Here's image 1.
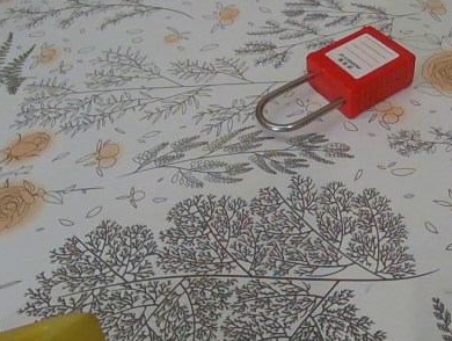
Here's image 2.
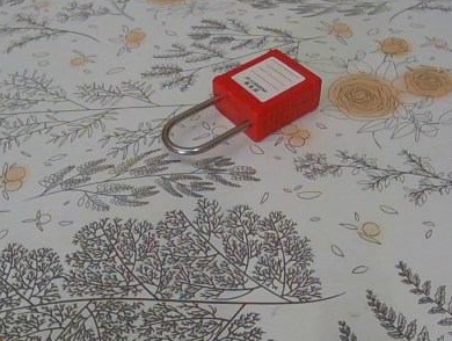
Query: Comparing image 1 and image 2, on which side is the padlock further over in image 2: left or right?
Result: left
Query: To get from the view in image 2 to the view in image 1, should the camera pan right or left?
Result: left
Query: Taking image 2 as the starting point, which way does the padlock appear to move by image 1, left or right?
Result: right
